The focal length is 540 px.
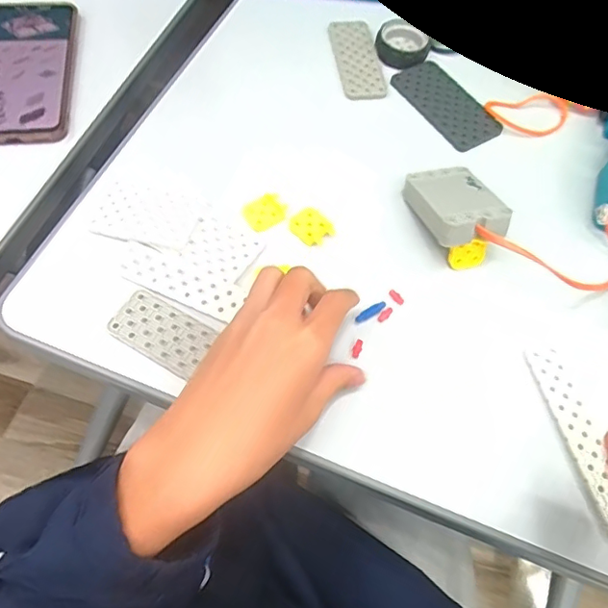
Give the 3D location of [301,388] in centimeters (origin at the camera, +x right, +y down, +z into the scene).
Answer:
(-0.1, 4.3, 27.1)

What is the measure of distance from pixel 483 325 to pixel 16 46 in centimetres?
43.9

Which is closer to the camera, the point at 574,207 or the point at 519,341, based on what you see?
the point at 519,341

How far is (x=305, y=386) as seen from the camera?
0.900 ft

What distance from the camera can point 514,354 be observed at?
356 millimetres

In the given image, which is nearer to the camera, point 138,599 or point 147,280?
point 138,599

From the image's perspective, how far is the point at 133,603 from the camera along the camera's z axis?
0.824ft

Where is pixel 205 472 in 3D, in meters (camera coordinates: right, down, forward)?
(-0.045, 0.077, 0.245)

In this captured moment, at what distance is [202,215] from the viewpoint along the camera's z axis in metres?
0.385

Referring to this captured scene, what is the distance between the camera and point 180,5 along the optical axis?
503mm

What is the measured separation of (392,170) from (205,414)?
259 mm

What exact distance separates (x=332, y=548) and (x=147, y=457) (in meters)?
0.223

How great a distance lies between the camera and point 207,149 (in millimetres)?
419

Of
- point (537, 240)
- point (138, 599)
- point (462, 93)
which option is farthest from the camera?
point (462, 93)

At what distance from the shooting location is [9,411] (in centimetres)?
92.1

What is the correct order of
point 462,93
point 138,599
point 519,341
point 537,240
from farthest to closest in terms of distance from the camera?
1. point 462,93
2. point 537,240
3. point 519,341
4. point 138,599

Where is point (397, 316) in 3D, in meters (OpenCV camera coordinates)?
(0.064, 0.009, 0.366)

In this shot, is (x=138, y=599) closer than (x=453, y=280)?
Yes

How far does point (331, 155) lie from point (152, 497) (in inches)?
11.43

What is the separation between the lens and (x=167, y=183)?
39.6 centimetres

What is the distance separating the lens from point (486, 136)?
448 millimetres

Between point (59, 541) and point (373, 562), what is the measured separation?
258 mm

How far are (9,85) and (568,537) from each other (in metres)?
0.506
